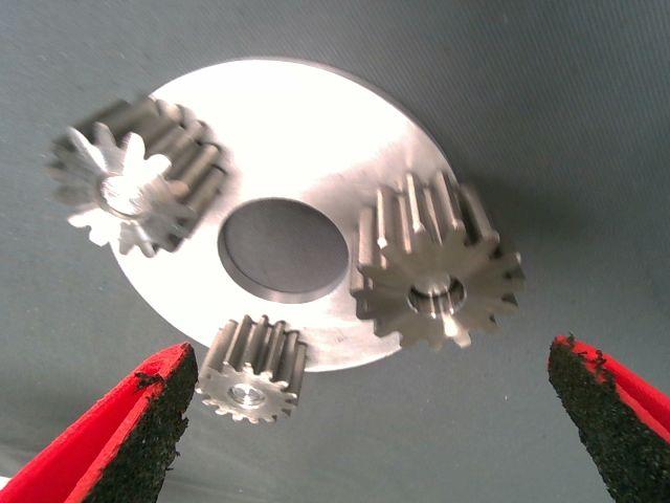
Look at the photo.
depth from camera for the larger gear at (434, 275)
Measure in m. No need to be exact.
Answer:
0.11 meters
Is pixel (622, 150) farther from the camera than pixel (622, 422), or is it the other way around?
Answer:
Pixel (622, 150)
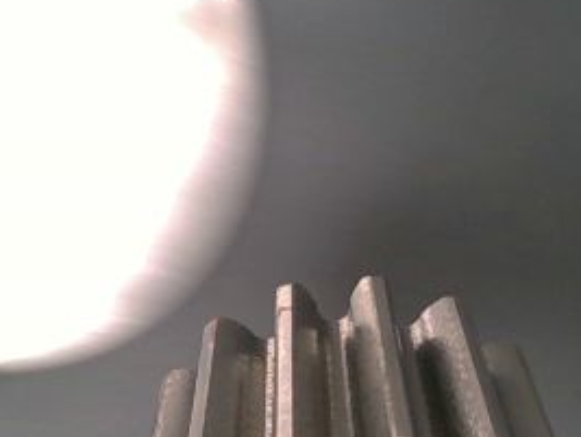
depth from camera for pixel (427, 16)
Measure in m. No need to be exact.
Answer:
0.17 meters
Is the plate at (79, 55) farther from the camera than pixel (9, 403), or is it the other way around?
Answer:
Pixel (9, 403)
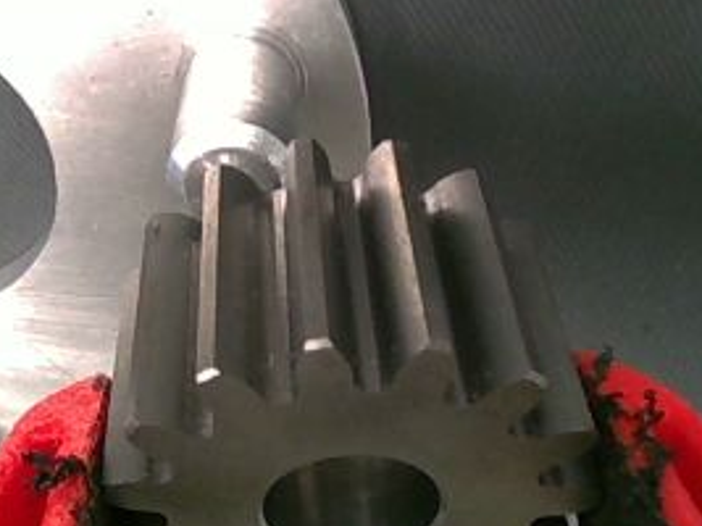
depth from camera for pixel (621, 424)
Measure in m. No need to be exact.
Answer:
0.08 meters
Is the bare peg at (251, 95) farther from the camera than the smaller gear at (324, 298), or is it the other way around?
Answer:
The bare peg
